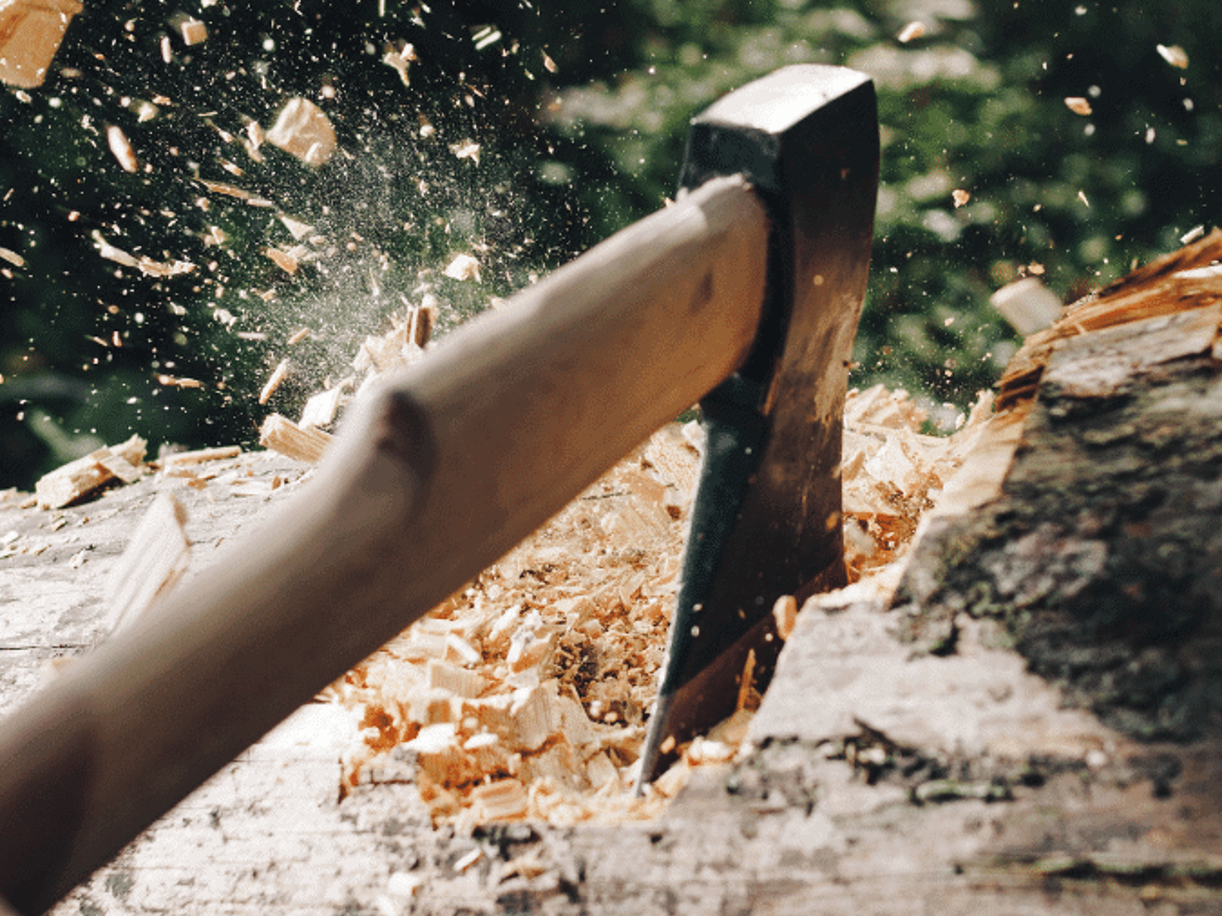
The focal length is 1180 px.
<question>What's the end-to-end length of the axe head in cm? Round it.</question>
<answer>19 cm</answer>
<question>From the camera, how far is the axe in cm? Round it.</question>
<answer>25 cm</answer>
<question>Need depth of the axe head from the camera. Use cm. Round it.</question>
<answer>30 cm</answer>
